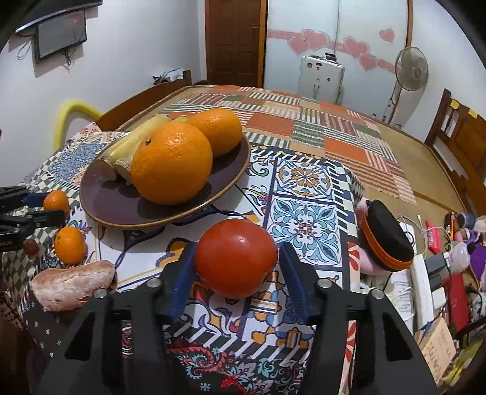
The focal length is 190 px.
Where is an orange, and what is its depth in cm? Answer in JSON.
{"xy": [171, 163], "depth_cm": 11.3}
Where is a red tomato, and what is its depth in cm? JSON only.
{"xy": [235, 255], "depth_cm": 9.3}
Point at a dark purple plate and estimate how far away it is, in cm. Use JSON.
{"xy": [112, 203], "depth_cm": 15.2}
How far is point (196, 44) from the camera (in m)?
1.918
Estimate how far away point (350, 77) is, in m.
1.326
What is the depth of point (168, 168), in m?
0.113
